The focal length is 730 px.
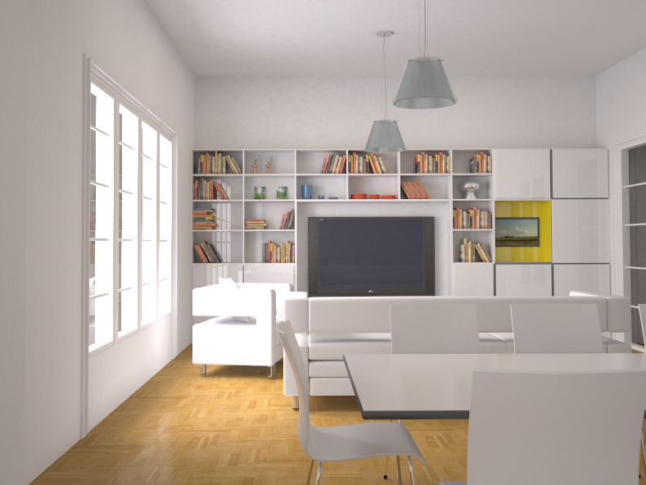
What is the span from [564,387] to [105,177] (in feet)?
14.0

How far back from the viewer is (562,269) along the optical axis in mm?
9358

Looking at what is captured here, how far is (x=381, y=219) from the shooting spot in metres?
9.53

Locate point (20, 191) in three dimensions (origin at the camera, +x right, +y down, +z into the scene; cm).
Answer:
(-136, -23, 324)

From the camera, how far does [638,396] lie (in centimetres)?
198

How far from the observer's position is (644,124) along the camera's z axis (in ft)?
27.5

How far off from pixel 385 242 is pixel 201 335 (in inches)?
135

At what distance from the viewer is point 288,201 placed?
9.52 m

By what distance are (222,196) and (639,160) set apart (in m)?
5.31

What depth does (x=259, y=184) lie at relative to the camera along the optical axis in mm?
9566

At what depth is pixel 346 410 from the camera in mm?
5533

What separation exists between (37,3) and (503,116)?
7.08m

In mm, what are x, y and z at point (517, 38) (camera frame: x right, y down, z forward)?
(2119, -2232, 7915)

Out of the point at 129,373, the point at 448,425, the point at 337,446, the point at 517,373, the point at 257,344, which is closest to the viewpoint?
the point at 517,373

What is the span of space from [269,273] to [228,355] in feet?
8.35

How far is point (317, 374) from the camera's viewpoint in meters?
5.48

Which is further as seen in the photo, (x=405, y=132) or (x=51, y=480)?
(x=405, y=132)

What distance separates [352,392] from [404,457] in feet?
3.89

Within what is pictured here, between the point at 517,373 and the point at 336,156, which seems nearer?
the point at 517,373

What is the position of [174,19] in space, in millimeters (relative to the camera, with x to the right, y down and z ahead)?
(-1476, -2221, 7135)

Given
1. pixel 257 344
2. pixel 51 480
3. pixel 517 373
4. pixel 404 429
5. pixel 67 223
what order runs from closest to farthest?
pixel 517 373 < pixel 404 429 < pixel 51 480 < pixel 67 223 < pixel 257 344

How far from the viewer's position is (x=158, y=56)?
716 centimetres

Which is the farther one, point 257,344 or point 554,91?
point 554,91
